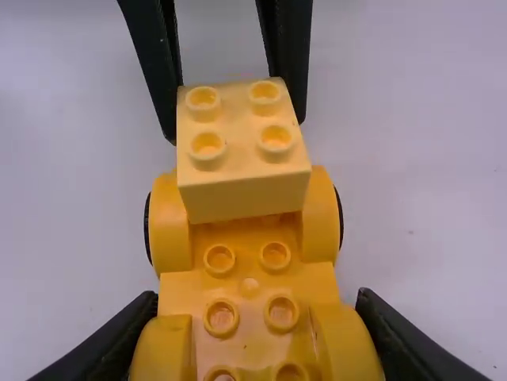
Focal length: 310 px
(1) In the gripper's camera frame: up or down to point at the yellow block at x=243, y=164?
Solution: Up.
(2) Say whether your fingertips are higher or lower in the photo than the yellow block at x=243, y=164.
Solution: Lower.
